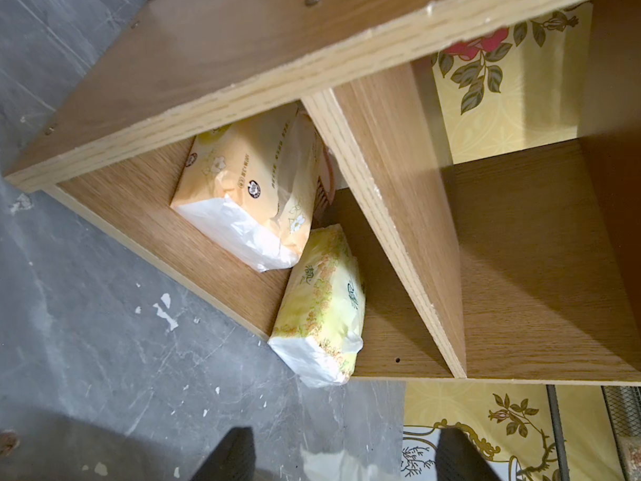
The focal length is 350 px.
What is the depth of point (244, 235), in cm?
24.1
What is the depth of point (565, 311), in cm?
32.6
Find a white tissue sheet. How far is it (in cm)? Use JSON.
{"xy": [219, 218], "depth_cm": 23.0}
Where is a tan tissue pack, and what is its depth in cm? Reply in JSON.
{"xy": [247, 182], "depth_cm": 22.9}
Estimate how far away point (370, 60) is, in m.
0.101
